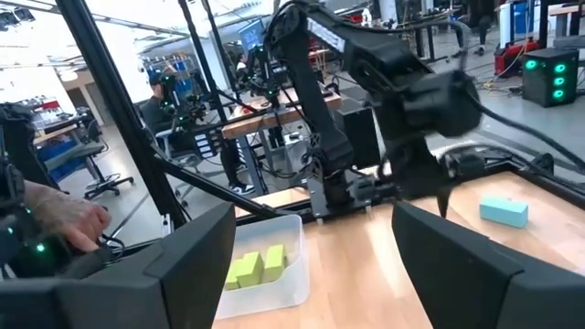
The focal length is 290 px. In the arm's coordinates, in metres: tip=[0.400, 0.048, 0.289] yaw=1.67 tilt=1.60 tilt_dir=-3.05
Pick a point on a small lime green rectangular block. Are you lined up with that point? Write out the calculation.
Small lime green rectangular block: pixel (250, 268)
Going straight down, the gripper lands: below the image
Offset right in the image ≈ -0.158 m
Offset up in the image ≈ 0.313 m
Image right, in the arm's axes = (cos(yaw), sin(yaw)) = (cos(1.67), sin(1.67)) = (-0.099, 0.995)
Image up, in the arm's axes = (-sin(yaw), cos(yaw)) = (-0.995, -0.099)
Move = offset right × image right + offset up × image up = -0.158 × (-0.099, 0.995) + 0.313 × (-0.995, -0.099) = (-0.296, -0.188) m
Goal = tip + move = (0.400, 0.048) + (-0.296, -0.188) = (0.104, -0.140) m
Distance to move = √((-0.296)² + (-0.188)²) = 0.351 m
Lined up (within 0.02 m)? 0.351 ≥ 0.02, so no
